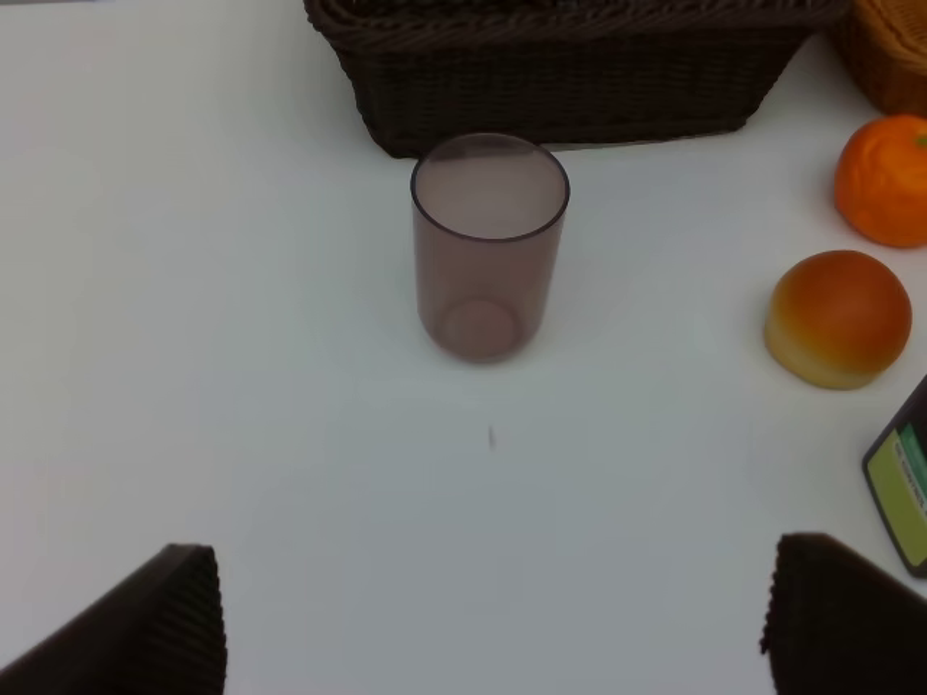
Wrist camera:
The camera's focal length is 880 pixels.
Input: Fingertips: closer than 690mm to the cup?
Output: Yes
Input: Can you see if the dark basket seen at (542, 71) is left of the fingertips?
Output: No
Input: How far must the fingertips go to be at the reddish-orange fruit seen at (879, 187)? No need to be exact.
Output: That's about 426mm.
Input: How far forward is the dark basket seen at (542, 71), measured from the fingertips along where the gripper points? No need to be exact.
Output: About 394mm.
